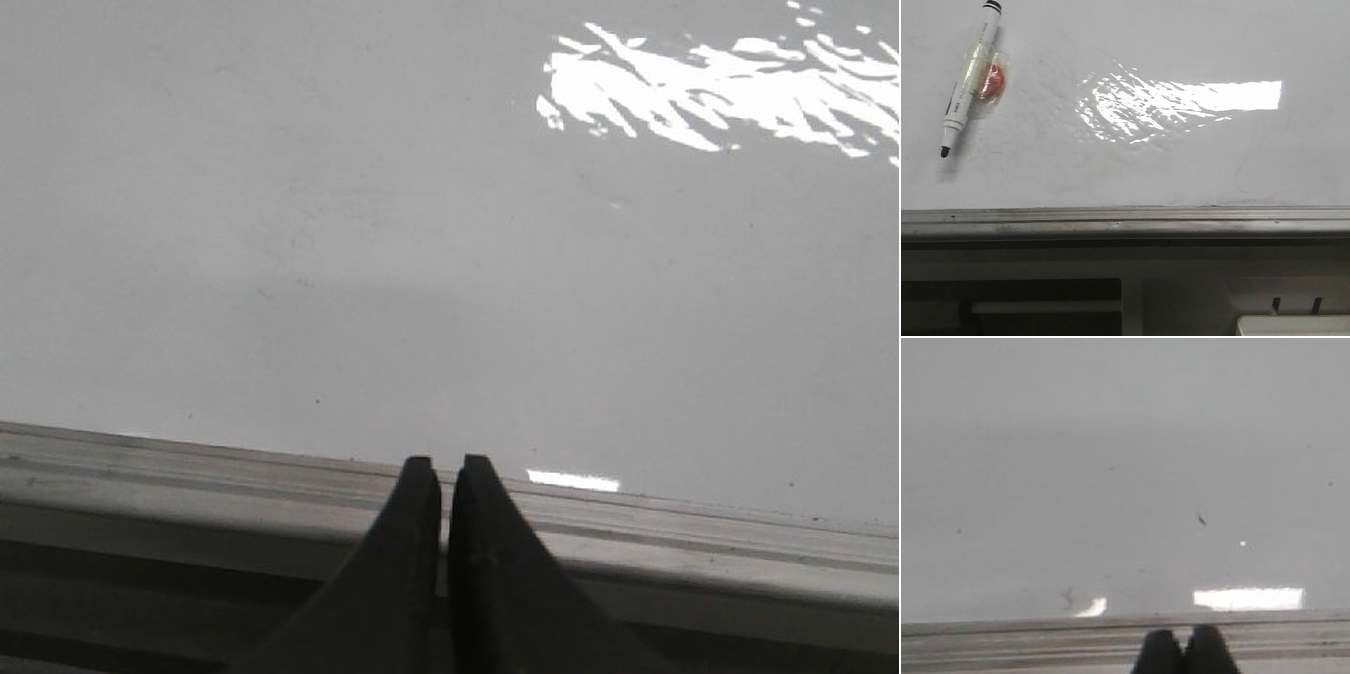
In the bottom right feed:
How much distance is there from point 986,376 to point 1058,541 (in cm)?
5.0

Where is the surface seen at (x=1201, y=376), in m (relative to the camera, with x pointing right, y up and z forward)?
(0.021, 0.036, 0.192)

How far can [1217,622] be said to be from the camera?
179 millimetres

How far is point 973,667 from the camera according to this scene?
178 mm

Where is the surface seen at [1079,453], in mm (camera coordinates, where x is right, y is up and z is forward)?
(-12, 15, 191)

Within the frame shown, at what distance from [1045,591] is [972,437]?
0.046m

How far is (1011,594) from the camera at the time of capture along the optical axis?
186 mm

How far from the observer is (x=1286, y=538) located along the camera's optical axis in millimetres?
186

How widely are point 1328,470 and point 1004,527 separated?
0.295 ft

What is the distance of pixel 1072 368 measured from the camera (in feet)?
0.632

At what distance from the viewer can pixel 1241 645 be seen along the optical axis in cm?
17.2

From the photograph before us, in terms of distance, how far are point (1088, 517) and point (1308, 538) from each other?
0.060 metres

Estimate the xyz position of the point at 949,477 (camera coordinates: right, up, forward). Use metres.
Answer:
(-0.047, 0.008, 0.191)

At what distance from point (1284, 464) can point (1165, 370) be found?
1.67 inches

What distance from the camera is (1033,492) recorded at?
190 millimetres

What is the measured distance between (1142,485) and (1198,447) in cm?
1.9

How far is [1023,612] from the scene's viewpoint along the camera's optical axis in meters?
0.184

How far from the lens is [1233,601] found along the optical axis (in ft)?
0.600
